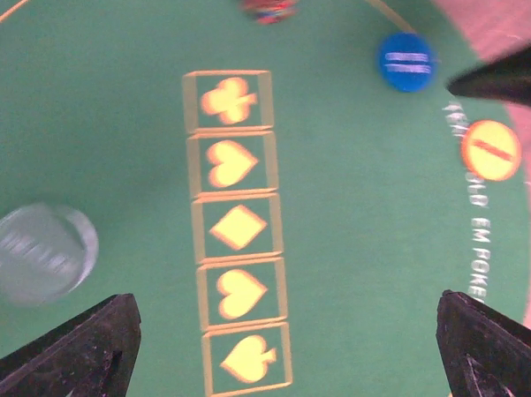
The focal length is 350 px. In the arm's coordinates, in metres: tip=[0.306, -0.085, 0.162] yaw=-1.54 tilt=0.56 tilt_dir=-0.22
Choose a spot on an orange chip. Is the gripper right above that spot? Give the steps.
Orange chip: pixel (490, 150)
Going straight down, the gripper lands at: (255, 261)
Gap right in the picture ≈ 0.193 m
Gap up in the picture ≈ 0.084 m
Picture right, in the arm's axes = (cos(yaw), sin(yaw)) = (cos(-1.54), sin(-1.54)) = (0.031, -1.000)
Picture up, in the arm's axes = (-sin(yaw), cos(yaw)) = (1.000, 0.031)
Move = gap right × picture right + gap up × picture up = 0.193 × (0.031, -1.000) + 0.084 × (1.000, 0.031) = (0.090, -0.190) m
Goal = tip + move = (0.306, -0.085) + (0.090, -0.190) = (0.396, -0.275) m
Distance to move = √(0.090² + (-0.190)²) = 0.210 m
Lined up (within 0.02 m)? 0.210 ≥ 0.02, so no
